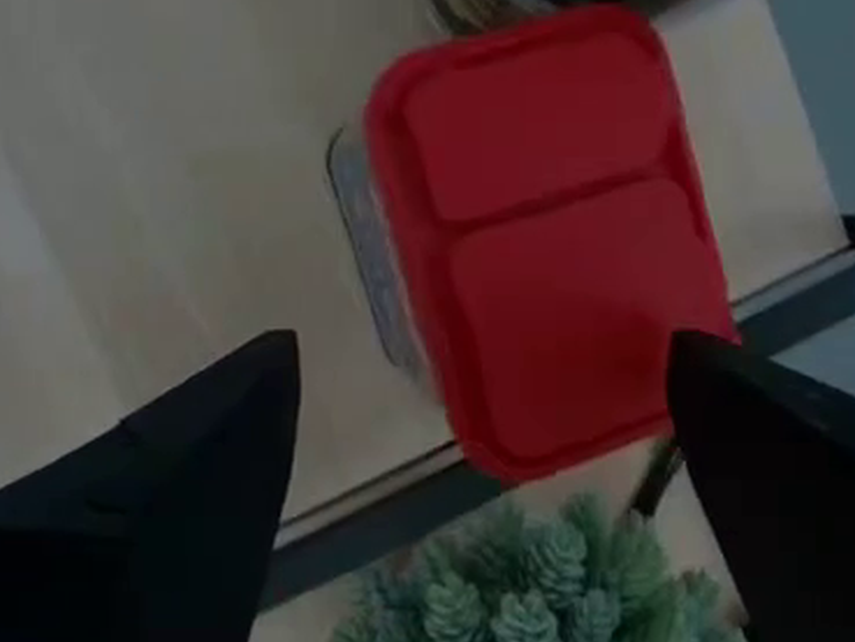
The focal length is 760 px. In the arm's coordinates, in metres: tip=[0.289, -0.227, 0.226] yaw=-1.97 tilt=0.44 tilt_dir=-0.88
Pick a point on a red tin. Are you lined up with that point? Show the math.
Red tin: at (547, 242)
Spot straight below the gripper: (487, 362)
Error right in the image ≈ 0.008 m
Error up in the image ≈ 0.017 m
Image right, in the arm's axes = (cos(yaw), sin(yaw)) = (cos(-1.97), sin(-1.97)) = (-0.389, -0.921)
Image up, in the arm's axes = (-sin(yaw), cos(yaw)) = (0.921, -0.389)
Move = error right × image right + error up × image up = 0.008 × (-0.389, -0.921) + 0.017 × (0.921, -0.389) = (0.013, -0.014) m
New position = tip + move = (0.289, -0.227) + (0.013, -0.014) = (0.302, -0.241) m
Distance to move = √(0.013² + (-0.014)²) = 0.019 m
Lined up (within 0.02 m)? 0.019 < 0.02, so yes
